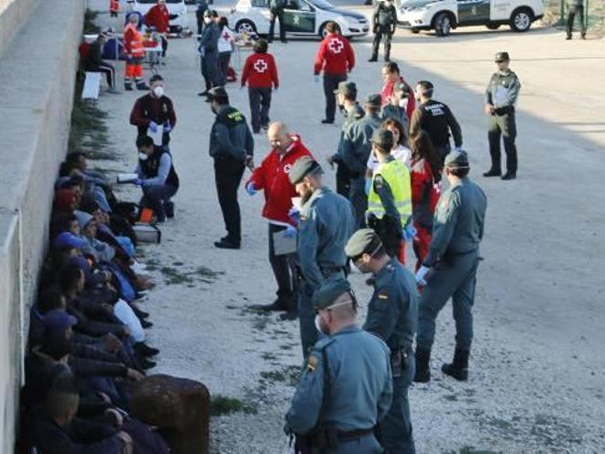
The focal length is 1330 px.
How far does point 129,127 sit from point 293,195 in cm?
975

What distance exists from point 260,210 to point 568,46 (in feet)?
61.3

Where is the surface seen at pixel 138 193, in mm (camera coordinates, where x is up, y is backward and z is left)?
(416, -16259, 2007)

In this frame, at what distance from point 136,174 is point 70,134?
3137 mm

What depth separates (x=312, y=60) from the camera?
99.4 ft

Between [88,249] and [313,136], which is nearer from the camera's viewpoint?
[88,249]

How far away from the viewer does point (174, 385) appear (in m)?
8.26

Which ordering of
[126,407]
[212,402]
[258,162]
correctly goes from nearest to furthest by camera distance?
1. [126,407]
2. [212,402]
3. [258,162]

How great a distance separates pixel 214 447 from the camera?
882 cm

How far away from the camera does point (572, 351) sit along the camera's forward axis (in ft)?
37.0

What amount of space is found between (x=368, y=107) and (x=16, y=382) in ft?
24.3

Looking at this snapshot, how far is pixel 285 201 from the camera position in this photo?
11501 mm

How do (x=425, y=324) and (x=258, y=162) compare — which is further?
(x=258, y=162)

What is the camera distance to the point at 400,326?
8108 millimetres

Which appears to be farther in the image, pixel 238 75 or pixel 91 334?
pixel 238 75

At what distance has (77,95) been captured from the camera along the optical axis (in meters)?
23.1

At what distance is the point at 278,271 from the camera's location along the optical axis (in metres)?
11.7

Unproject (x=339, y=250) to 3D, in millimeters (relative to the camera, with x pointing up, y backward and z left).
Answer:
(-175, -9794, -273)

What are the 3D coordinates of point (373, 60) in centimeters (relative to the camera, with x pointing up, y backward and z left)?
(374, -2986, -159)

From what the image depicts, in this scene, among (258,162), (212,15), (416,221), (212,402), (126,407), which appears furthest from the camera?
(212,15)

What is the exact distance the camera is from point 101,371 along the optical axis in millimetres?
7827

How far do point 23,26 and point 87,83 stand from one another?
23.3 feet

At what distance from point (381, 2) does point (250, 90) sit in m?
9.51
